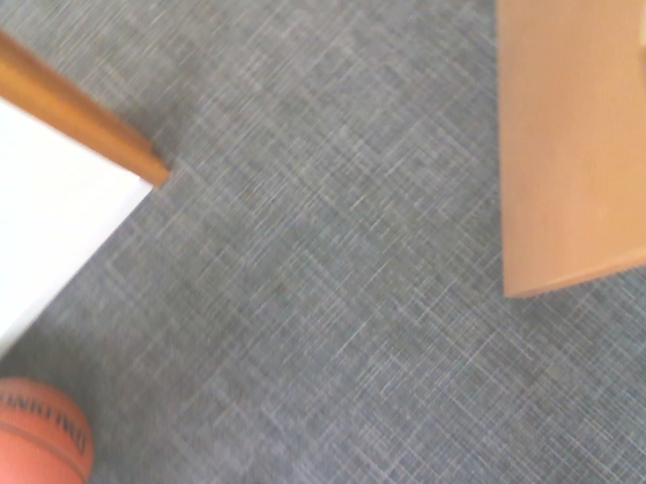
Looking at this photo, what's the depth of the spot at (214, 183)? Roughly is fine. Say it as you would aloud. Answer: One hundred twenty-two centimetres
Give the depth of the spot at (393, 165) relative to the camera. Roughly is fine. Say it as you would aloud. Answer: One hundred nineteen centimetres
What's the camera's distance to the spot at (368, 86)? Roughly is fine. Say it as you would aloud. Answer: One hundred twenty-one centimetres
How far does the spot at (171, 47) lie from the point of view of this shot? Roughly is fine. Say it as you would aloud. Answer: One hundred twenty-six centimetres
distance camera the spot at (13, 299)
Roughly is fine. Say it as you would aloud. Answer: One hundred fifteen centimetres
